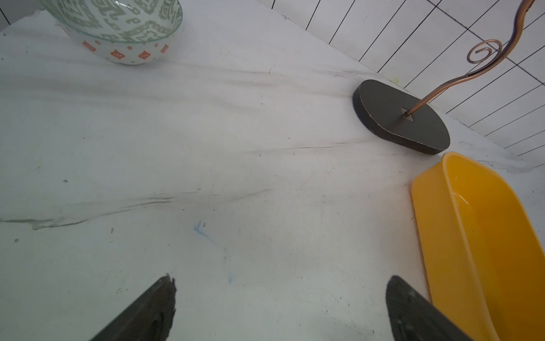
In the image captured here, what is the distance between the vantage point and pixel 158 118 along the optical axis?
22.8cm

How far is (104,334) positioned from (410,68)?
579 mm

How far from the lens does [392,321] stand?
9.0 cm

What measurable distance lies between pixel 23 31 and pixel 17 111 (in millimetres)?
91

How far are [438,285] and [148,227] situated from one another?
1.021 ft

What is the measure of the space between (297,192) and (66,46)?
0.950 ft

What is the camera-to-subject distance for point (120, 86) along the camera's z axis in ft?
0.74

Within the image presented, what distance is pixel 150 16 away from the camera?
0.25 m

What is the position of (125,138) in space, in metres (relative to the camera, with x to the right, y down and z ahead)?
(-0.143, -0.029, 0.207)

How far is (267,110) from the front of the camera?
29.1 centimetres

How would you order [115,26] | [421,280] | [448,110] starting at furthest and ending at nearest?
[448,110]
[421,280]
[115,26]

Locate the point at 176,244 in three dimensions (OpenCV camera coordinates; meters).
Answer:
(-0.084, 0.060, 0.189)

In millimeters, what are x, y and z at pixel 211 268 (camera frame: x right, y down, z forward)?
(-54, 81, 193)

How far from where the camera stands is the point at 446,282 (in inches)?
9.40

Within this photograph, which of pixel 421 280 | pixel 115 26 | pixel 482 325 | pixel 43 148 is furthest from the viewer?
pixel 421 280

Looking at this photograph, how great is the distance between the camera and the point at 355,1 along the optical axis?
1.251 feet

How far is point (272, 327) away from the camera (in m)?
0.19

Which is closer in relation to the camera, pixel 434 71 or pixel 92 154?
pixel 92 154

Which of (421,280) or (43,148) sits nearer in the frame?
(43,148)

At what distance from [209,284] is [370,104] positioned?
0.34 meters

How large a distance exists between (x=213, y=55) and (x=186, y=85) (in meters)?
0.07

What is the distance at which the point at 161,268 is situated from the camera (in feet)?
0.59
